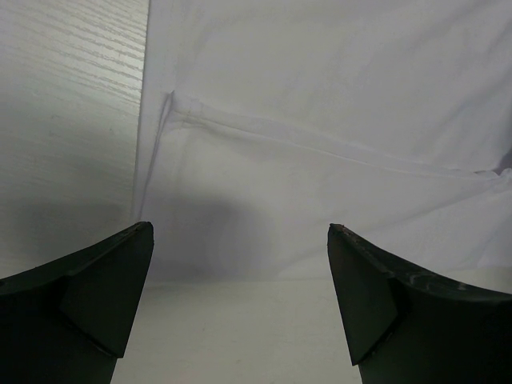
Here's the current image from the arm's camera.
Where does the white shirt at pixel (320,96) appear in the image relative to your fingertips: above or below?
above

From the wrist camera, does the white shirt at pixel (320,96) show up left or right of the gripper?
right

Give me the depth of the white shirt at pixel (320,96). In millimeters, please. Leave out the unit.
227

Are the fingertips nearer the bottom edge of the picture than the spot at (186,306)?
no

